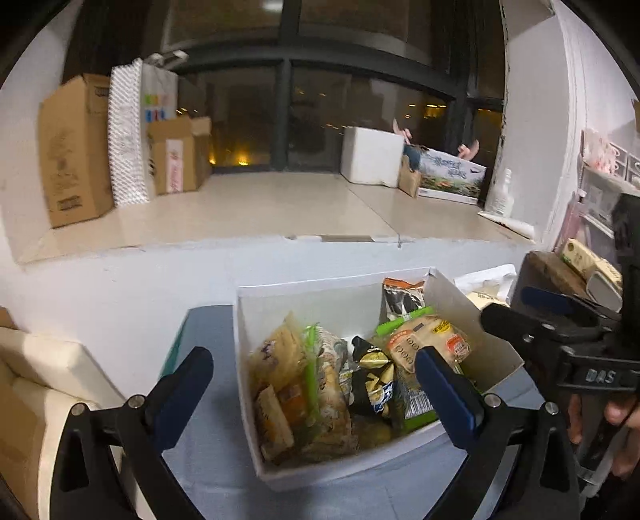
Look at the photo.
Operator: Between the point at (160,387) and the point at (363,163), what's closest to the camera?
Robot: the point at (160,387)
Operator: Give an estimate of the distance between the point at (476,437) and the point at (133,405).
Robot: 120 millimeters
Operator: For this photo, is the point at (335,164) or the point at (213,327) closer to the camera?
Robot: the point at (213,327)
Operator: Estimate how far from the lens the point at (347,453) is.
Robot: 202 millimeters
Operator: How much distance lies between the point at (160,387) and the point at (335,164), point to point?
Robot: 927 millimeters
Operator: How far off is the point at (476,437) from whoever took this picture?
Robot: 56 millimeters
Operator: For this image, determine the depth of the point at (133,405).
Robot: 61 millimeters
